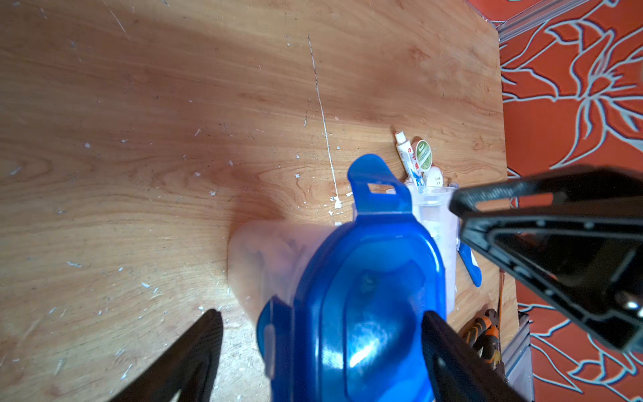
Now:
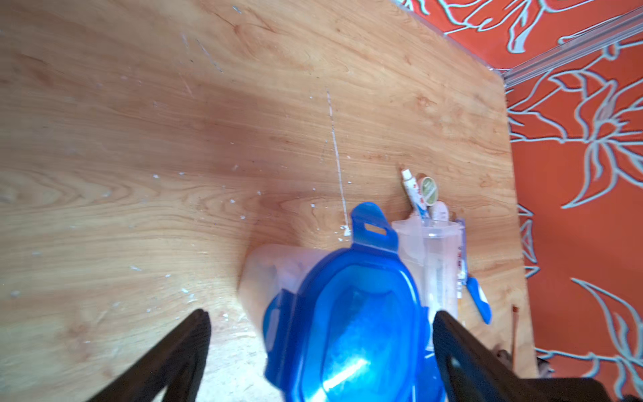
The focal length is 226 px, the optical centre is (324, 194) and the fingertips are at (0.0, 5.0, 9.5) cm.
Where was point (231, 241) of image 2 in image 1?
[200, 222]
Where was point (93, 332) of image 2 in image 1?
[23, 347]
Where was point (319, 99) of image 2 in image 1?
[299, 47]
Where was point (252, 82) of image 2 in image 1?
[211, 20]
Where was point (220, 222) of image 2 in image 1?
[183, 201]
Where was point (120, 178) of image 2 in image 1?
[33, 149]
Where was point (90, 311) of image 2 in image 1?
[15, 323]
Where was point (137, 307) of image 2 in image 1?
[82, 310]
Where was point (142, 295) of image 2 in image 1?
[88, 296]
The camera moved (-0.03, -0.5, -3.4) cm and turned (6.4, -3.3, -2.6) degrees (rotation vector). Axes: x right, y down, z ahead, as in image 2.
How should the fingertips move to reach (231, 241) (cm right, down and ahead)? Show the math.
Same point in image 1: (200, 222)
Lens distortion: small
With the camera's turn undone = (200, 222) rotated by (-6.4, 3.3, 2.6) degrees = (213, 242)
Parallax in x = 213 - 231 = -18 px
Pixels from centre = 213 - 324 = -111 px
Depth = (focal length * move right - pixels from centre * move ahead) / parallax = (226 * (-0.03) - (-111) * (-3.4)) / (-18) = (-6.78 - 377.4) / (-18) = -384.18 / (-18) = 21.3 cm
Right of the camera: about -8.8 cm
Down from the camera: about 4.1 cm
Offset = (right, down, depth) - fingertips = (-8.8, 4.1, 21.3) - (0.0, 5.0, 9.5) = (-8.8, -0.9, 11.8) cm
Between the fingers? no
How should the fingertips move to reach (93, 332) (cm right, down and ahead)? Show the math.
Same point in image 1: (23, 347)
Lens distortion: small
With the camera's turn undone = (23, 347) rotated by (-6.4, 3.3, 2.6) degrees = (28, 359)
Parallax in x = 28 - 93 = -65 px
Pixels from centre = 28 - 324 = -296 px
Depth = (focal length * move right - pixels from centre * move ahead) / parallax = (226 * (-0.03) - (-296) * (-3.4)) / (-65) = (-6.78 - 1006.4) / (-65) = -1013.18 / (-65) = 15.6 cm
Right of the camera: about -16.1 cm
Down from the camera: about 8.9 cm
Offset = (right, down, depth) - fingertips = (-16.1, 8.9, 15.6) - (0.0, 5.0, 9.5) = (-16.1, 3.9, 6.1) cm
Between the fingers? no
